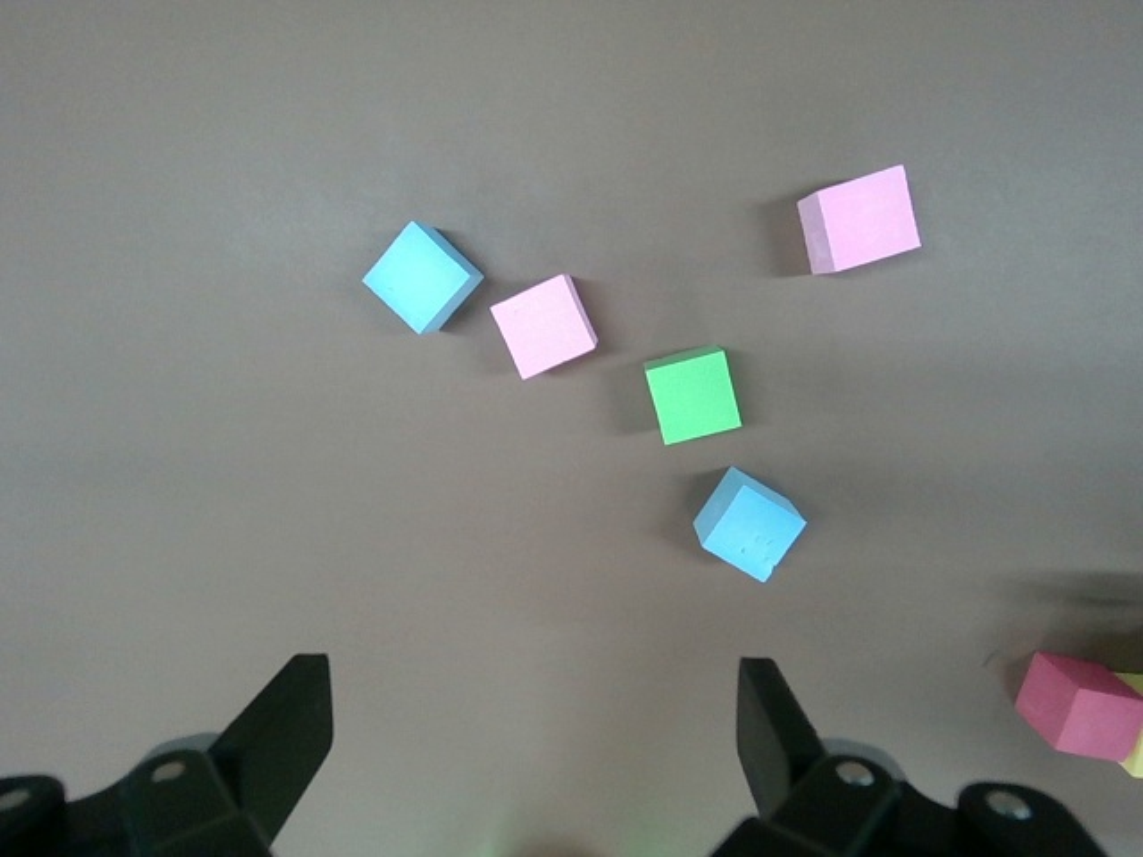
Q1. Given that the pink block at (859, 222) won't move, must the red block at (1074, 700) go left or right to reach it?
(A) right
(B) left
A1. (B) left

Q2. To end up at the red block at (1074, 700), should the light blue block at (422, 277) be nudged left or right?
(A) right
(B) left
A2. (A) right

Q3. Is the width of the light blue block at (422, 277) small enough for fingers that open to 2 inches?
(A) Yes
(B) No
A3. (B) No

